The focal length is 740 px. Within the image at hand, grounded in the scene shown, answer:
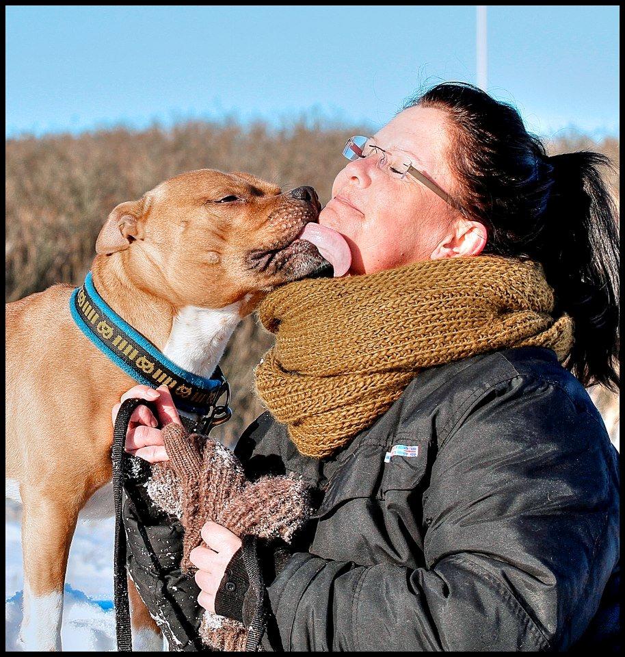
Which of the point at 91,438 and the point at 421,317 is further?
the point at 91,438

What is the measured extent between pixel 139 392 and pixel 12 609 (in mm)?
1726

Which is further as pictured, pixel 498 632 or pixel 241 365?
pixel 241 365

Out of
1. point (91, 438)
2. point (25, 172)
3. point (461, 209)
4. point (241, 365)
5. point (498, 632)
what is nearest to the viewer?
point (498, 632)

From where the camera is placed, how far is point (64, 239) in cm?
852

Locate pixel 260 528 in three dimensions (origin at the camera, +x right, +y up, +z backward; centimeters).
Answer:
(-14, -52, -192)

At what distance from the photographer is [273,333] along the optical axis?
260cm

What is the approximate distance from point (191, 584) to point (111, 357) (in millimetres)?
1042

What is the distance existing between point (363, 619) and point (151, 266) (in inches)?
70.6

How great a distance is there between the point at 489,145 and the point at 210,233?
119cm

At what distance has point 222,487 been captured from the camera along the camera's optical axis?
2010mm

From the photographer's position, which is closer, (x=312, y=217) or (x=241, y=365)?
(x=312, y=217)

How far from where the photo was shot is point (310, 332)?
2.10 meters

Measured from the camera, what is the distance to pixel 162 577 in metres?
2.07

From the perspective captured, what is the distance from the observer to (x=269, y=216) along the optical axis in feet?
9.51

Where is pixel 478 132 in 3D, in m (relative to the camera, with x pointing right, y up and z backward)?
(0.51, 0.60, -2.26)

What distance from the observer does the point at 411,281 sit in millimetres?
2010

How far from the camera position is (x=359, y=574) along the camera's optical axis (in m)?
1.72

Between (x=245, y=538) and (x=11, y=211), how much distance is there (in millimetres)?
8204

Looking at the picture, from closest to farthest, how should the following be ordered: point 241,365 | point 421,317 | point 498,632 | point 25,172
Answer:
point 498,632, point 421,317, point 241,365, point 25,172

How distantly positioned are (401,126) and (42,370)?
167 cm

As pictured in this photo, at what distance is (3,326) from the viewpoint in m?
3.19

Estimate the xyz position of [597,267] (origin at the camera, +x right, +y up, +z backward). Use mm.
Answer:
(936, 201, -2426)
